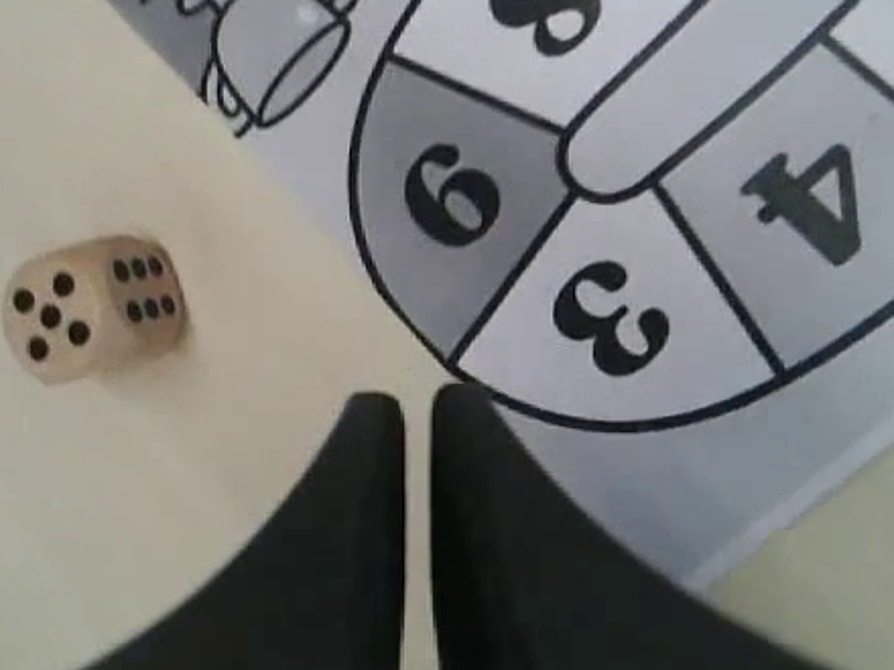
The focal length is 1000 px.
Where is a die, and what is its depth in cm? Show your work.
Pixel: (96, 305)
Endpoints: (4, 331), (178, 283)
Size in pixels = sqrt((178 - 4)^2 + (331 - 283)^2) = 180 px
True size: about 4.0 cm
Depth = focal length * true size / size in pixels = 1000 * 4.0 / 180 = 22.2 cm
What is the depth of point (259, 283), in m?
0.234
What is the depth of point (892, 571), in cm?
18.7
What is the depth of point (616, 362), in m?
0.204
